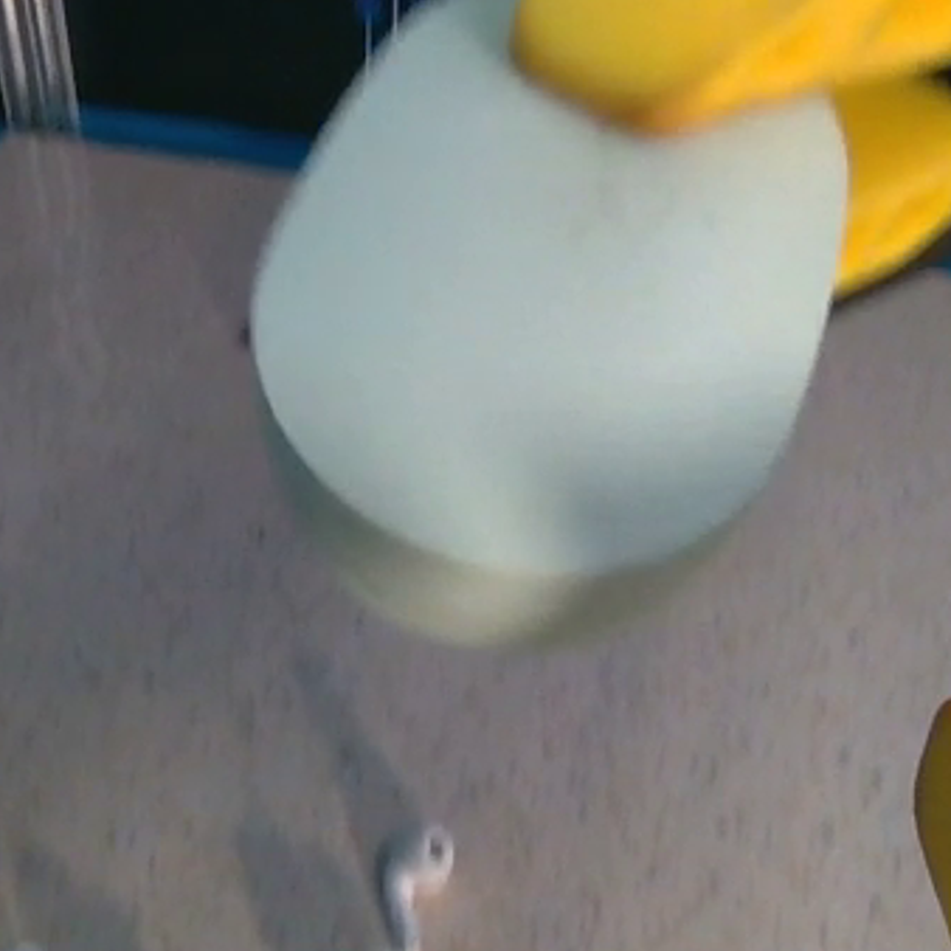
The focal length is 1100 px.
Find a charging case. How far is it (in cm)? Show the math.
Position in the image: (535, 330)
Edge pixels: (294, 187), (800, 401)
Size in pixels = √((800 - 294)² + (401 - 187)²) = 549 px
Actual size ≈ 3.9 cm
Distance = focal length × actual size / size in pixels = 1100 × 3.9 / 549 = 7.8 cm
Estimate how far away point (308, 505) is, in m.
0.076
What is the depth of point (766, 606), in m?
0.368
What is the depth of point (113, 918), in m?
0.274
